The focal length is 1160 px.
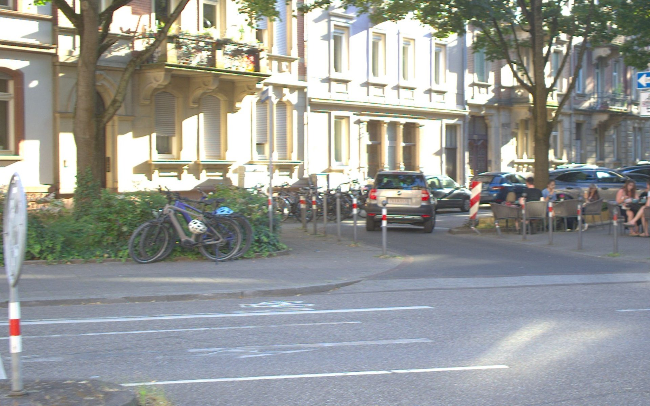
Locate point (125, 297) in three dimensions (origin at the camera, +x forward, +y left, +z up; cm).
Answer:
(1489, 253, -125)

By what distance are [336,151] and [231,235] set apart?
23.9 metres

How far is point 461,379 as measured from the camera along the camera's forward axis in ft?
27.6

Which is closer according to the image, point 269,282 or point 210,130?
point 269,282

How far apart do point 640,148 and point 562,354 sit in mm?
60561

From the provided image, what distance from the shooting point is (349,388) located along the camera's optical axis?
8011mm

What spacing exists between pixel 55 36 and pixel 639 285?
63.6ft

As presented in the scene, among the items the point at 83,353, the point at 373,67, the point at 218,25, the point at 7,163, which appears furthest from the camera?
the point at 373,67

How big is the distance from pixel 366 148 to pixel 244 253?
1010 inches

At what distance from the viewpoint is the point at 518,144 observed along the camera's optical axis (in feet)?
180

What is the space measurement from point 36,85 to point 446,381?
24641 millimetres

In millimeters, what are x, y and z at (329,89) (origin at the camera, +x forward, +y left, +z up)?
(42243, -254, 3951)

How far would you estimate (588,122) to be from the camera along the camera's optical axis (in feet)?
207

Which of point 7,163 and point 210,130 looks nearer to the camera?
point 7,163

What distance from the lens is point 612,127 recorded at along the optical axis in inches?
2560

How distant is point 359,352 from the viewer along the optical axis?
9888mm

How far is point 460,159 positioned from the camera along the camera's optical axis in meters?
50.8

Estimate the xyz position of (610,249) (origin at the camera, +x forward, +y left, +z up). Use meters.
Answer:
(22.78, -5.66, -0.99)

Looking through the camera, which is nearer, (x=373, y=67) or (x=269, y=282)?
(x=269, y=282)

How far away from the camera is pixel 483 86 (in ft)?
171

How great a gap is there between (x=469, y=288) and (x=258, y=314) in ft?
14.8

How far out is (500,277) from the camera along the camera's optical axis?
17.6 meters

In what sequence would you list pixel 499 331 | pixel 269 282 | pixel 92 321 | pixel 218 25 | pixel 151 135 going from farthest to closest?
pixel 218 25
pixel 151 135
pixel 269 282
pixel 92 321
pixel 499 331
